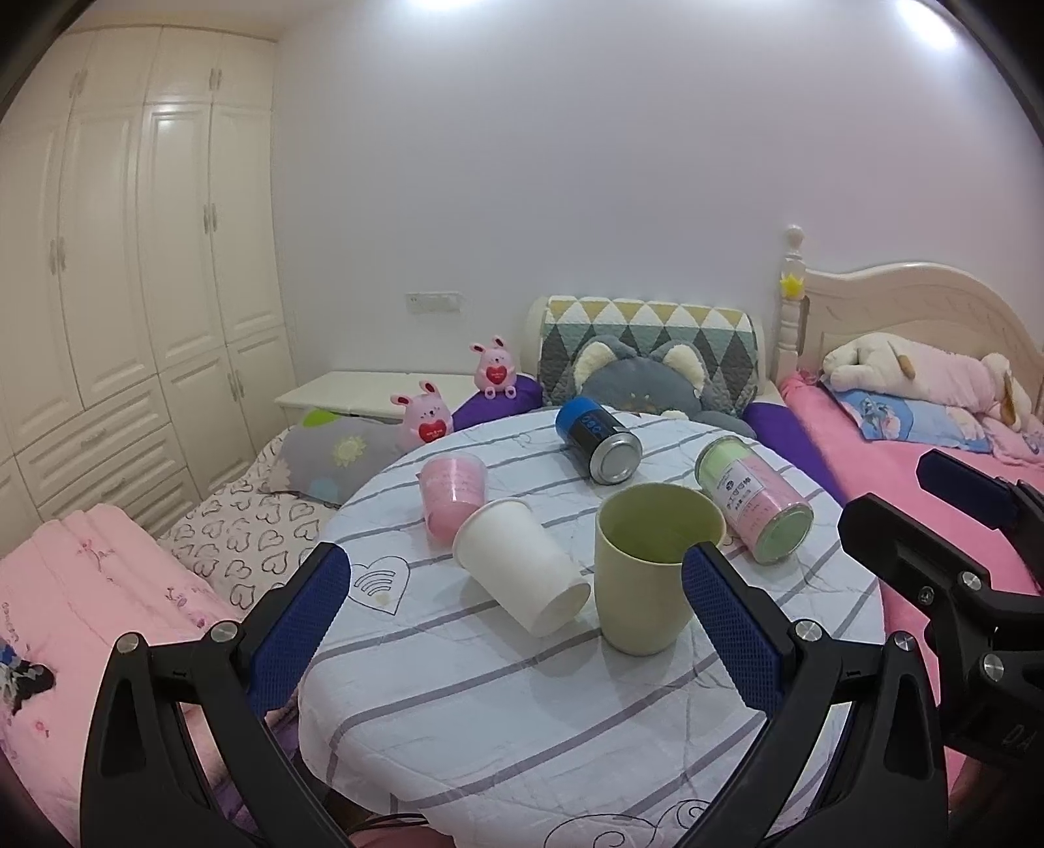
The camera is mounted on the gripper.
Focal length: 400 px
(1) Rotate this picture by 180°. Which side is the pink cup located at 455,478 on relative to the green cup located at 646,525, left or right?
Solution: right
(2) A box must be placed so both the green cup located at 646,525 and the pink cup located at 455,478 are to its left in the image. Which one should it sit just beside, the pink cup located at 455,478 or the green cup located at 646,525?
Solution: the green cup
